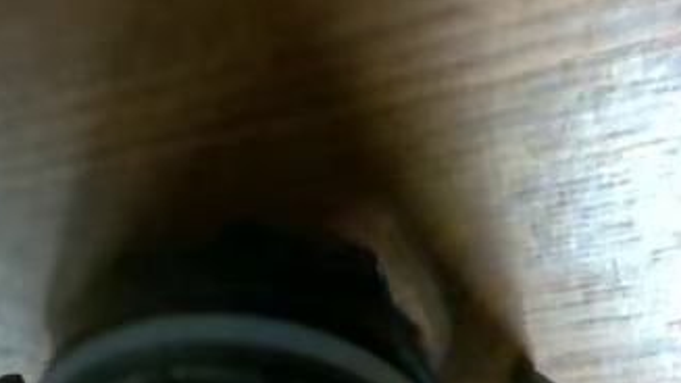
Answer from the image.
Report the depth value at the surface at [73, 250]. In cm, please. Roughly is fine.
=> 9 cm
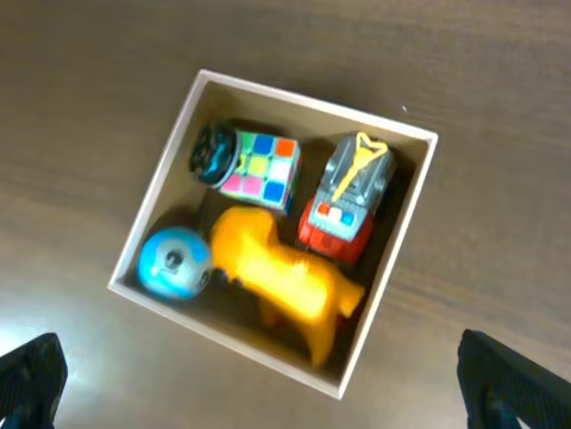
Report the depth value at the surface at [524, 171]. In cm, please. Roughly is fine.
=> 36 cm
